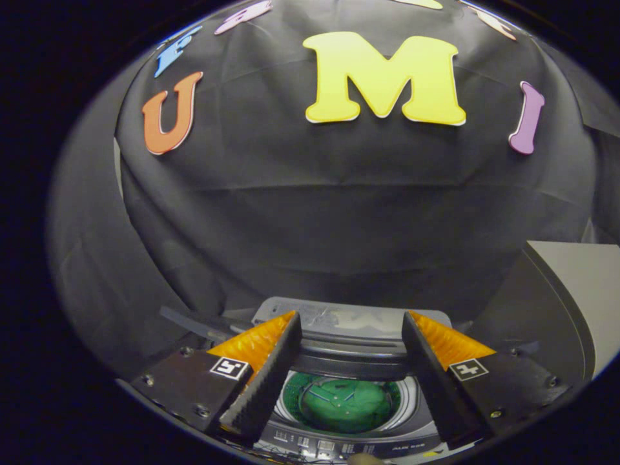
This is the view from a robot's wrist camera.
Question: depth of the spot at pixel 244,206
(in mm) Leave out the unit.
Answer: 607

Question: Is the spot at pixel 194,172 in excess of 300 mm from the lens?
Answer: yes

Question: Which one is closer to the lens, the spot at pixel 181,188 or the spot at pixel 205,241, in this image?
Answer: spot at pixel 181,188

